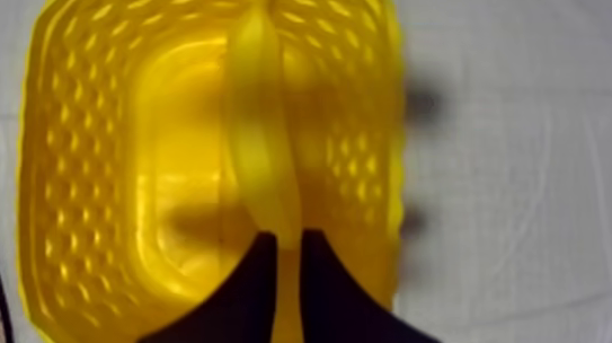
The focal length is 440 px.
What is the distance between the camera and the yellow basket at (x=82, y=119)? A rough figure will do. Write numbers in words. twenty-three centimetres
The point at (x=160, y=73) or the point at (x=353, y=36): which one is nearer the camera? the point at (x=353, y=36)
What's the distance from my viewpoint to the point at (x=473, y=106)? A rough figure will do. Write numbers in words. thirty centimetres
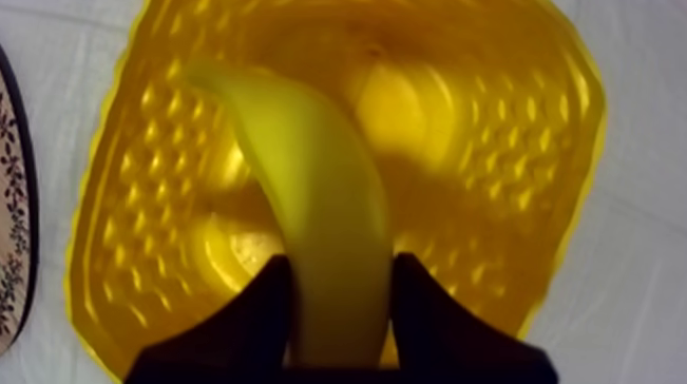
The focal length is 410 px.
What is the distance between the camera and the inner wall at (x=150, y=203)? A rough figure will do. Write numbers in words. eighteen centimetres
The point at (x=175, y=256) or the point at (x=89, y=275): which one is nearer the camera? the point at (x=89, y=275)
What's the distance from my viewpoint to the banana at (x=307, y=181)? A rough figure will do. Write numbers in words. thirteen centimetres
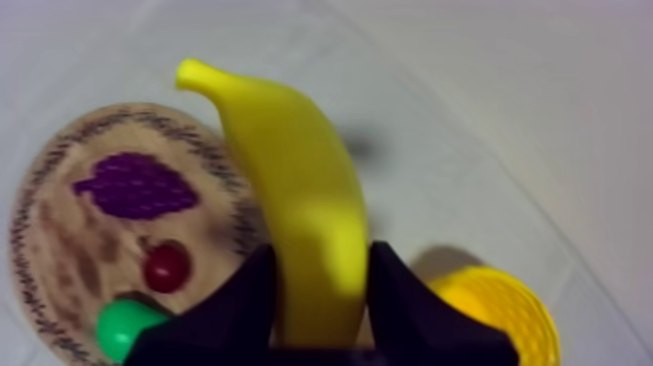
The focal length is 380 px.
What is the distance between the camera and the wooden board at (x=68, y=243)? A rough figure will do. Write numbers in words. thirty-three centimetres
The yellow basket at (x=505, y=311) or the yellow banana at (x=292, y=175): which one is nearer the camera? the yellow banana
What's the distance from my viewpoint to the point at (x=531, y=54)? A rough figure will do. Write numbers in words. forty centimetres
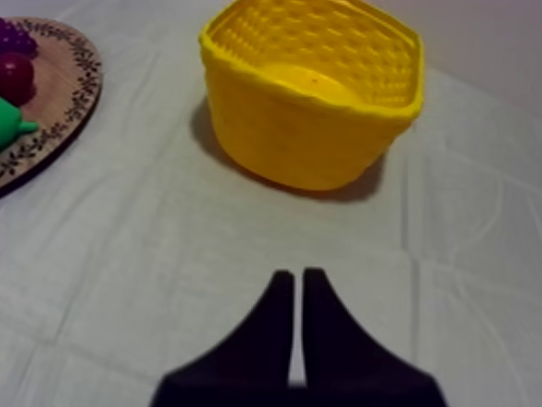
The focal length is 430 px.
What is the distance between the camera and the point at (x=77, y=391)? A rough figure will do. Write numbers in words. twenty-two centimetres
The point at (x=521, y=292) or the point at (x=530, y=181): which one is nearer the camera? the point at (x=521, y=292)
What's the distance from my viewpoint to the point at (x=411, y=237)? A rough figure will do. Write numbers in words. thirty-six centimetres
